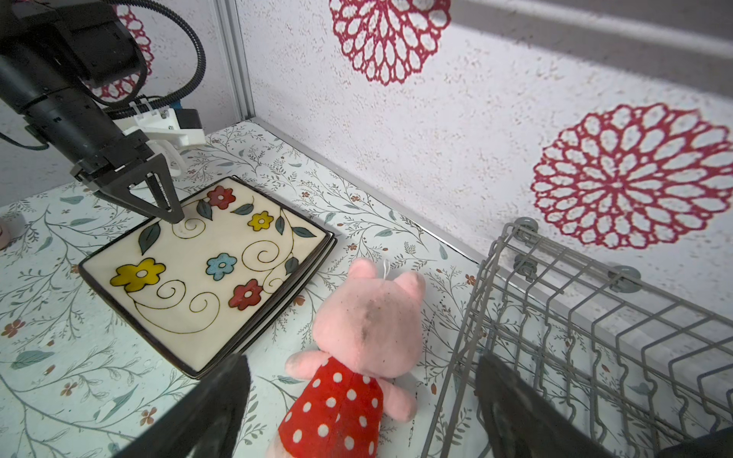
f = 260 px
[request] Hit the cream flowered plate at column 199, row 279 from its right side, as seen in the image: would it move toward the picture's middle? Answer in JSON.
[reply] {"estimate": "no"}
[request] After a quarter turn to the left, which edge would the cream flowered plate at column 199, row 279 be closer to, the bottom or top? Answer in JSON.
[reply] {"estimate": "bottom"}
